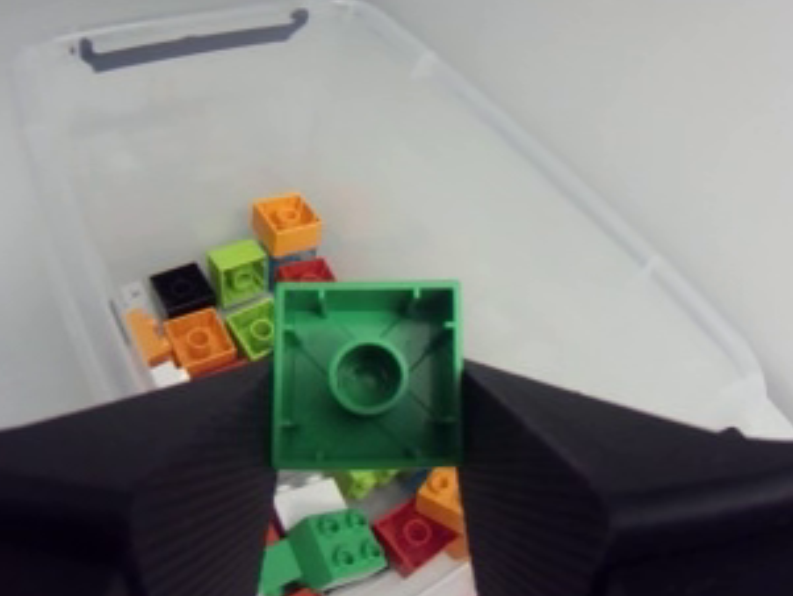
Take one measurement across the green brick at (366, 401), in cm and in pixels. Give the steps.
Physical size ≈ 3.1 cm
Edge pixels: (366, 283), (366, 468)
Size in pixels = 468 − 283 = 185 px
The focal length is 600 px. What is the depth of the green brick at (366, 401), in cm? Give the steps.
Distance = focal length × physical size ÷ size in pixels = 600 × 3.1 ÷ 185 = 10.1 cm
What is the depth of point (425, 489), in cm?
25.6
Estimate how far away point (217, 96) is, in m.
0.300
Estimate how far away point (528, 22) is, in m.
0.532
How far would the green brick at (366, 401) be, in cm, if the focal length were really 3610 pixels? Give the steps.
Distance = focal length × physical size ÷ size in pixels = 3610 × 3.1 ÷ 185 = 60.5 cm
